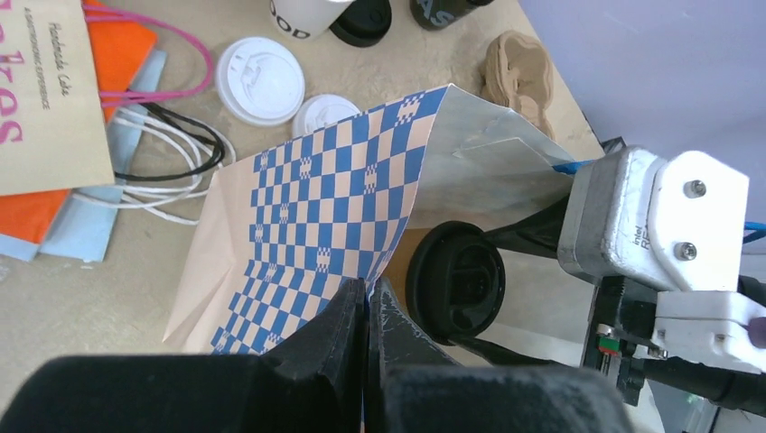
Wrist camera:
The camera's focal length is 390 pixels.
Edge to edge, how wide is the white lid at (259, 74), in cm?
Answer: ~8.8 cm
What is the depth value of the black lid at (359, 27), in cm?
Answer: ~45.9 cm
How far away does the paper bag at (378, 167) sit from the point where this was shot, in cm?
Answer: ~16.2 cm
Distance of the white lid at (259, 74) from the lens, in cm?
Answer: ~39.1 cm
